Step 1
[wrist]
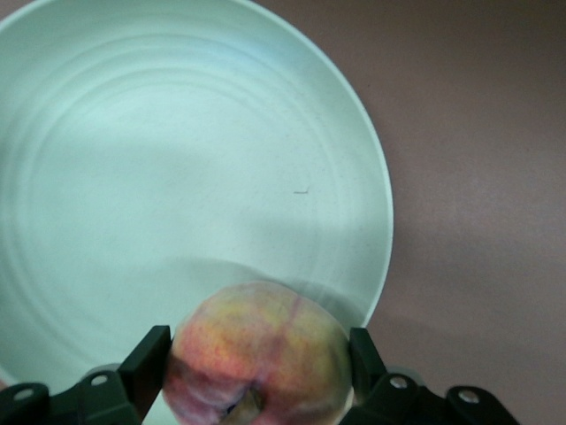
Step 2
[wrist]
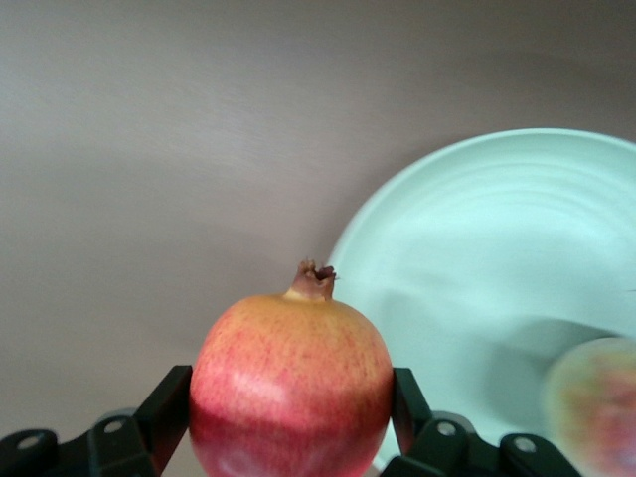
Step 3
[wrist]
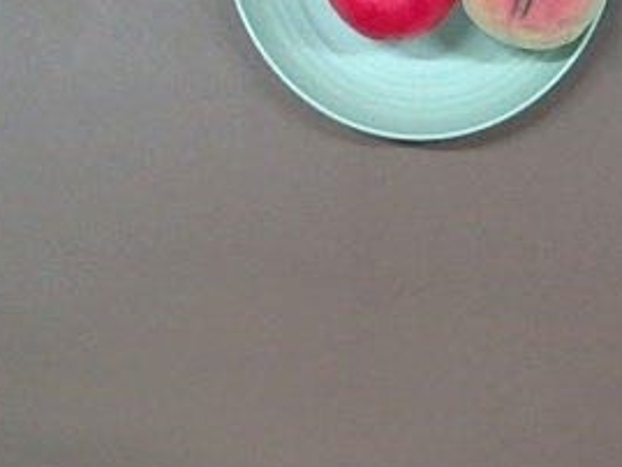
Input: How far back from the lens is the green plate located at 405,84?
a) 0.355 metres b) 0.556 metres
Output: b) 0.556 metres
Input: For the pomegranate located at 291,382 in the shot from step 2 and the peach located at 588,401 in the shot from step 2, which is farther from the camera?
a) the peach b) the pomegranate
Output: a) the peach
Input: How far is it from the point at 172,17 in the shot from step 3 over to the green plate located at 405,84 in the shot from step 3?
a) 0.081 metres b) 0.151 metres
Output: b) 0.151 metres
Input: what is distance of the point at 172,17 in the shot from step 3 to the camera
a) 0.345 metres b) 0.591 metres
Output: b) 0.591 metres
